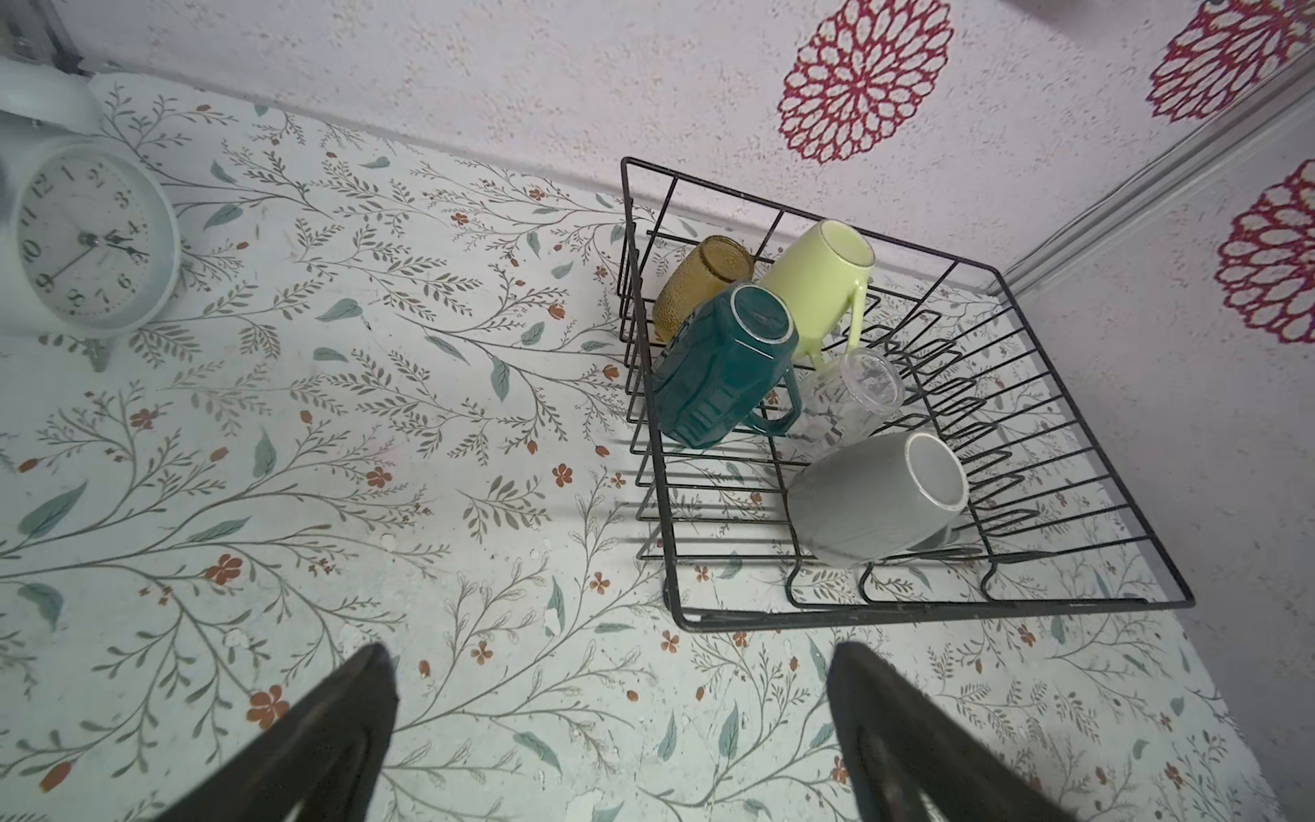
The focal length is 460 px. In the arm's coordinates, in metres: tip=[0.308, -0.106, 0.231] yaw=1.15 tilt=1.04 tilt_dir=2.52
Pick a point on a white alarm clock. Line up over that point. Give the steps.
White alarm clock: at (86, 242)
Spot straight below the gripper: (510, 691)
Error right in the image: about -0.260 m
Error up in the image: about 0.199 m
Image right, in the arm's axes = (cos(yaw), sin(yaw)) = (cos(1.15), sin(1.15)) = (0.408, 0.913)
Image up, in the arm's axes = (-sin(yaw), cos(yaw)) = (-0.913, 0.408)
Move = error right * image right + error up * image up = -0.260 * (0.408, 0.913) + 0.199 * (-0.913, 0.408) = (-0.288, -0.156) m
New position = tip + move = (0.308, -0.106) + (-0.288, -0.156) = (0.020, -0.262) m
Distance to move = sqrt((-0.288)^2 + (-0.156)^2) = 0.328 m
Lined up already (within 0.02 m)? 0.328 >= 0.02, so no
